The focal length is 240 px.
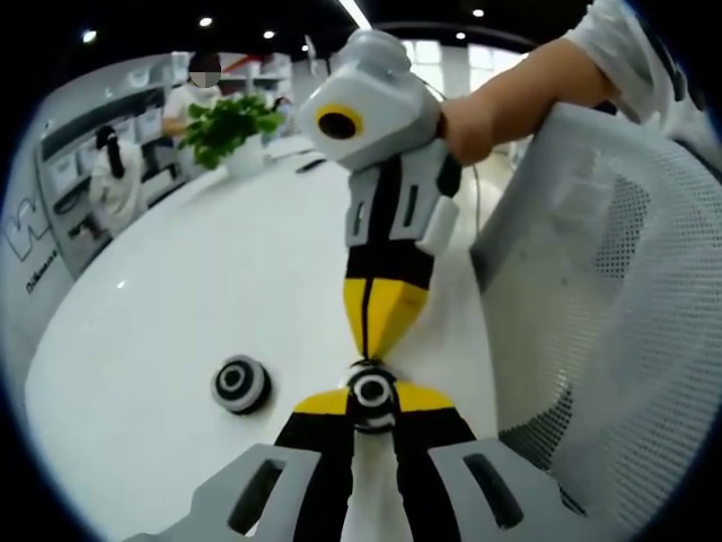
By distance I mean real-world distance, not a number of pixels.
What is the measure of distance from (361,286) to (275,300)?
0.110m

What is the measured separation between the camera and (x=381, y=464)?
0.338ft

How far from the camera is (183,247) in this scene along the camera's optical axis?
32.9cm

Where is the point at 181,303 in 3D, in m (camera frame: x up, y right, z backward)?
(-0.030, -0.220, -0.218)

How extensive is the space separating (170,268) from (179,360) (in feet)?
0.683

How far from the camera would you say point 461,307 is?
185 millimetres

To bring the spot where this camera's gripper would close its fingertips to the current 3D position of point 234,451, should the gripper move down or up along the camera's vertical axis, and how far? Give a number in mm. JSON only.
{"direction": "down", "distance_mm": 52}

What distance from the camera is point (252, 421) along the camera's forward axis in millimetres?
123

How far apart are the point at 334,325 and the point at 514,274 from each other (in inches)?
6.75

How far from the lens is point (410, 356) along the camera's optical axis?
0.515ft

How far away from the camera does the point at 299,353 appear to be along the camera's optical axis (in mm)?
165

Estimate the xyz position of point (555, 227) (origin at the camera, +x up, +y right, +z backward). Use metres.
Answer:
(0.042, 0.157, -0.153)

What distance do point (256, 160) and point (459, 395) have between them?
32.37 inches

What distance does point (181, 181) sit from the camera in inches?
67.51

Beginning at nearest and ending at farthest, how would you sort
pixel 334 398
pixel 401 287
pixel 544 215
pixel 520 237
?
pixel 334 398, pixel 401 287, pixel 544 215, pixel 520 237

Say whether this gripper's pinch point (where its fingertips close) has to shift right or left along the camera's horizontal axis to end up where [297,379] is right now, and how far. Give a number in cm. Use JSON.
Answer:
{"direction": "left", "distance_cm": 5.2}

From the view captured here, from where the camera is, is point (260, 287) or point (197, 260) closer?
point (260, 287)

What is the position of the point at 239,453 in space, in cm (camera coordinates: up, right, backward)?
(-11.1, -8.1, -10.5)

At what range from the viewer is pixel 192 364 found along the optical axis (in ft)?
0.514

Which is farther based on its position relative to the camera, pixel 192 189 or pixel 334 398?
pixel 192 189

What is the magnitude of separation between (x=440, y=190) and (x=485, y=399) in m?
0.127

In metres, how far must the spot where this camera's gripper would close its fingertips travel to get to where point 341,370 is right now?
0.043

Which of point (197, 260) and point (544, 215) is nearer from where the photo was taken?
point (544, 215)

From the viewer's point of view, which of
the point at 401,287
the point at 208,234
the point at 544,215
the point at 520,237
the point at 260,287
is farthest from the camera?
the point at 208,234

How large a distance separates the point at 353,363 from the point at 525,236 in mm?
188

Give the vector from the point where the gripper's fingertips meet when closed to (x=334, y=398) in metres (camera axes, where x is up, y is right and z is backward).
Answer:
(0.007, -0.018, 0.022)

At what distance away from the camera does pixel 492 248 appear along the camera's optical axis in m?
0.229
